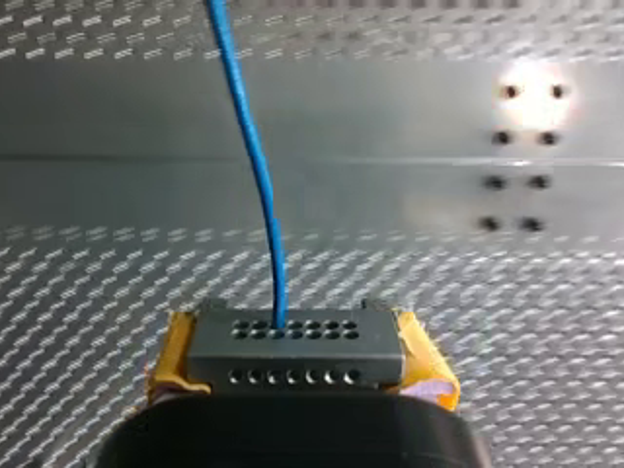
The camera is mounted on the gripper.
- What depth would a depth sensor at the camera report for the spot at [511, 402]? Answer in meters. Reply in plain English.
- It's roughly 0.47 m from the lens.
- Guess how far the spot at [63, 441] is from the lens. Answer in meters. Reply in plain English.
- 0.47 m or so.
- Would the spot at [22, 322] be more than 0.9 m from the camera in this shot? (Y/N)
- N.
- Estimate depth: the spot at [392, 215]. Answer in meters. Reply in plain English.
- 0.43 m from the camera.
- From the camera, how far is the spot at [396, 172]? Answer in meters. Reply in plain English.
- Roughly 0.42 m from the viewpoint.
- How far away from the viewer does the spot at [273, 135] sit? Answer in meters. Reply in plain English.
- Roughly 0.41 m from the viewpoint.
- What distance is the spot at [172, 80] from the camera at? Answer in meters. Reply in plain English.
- That's 0.40 m.
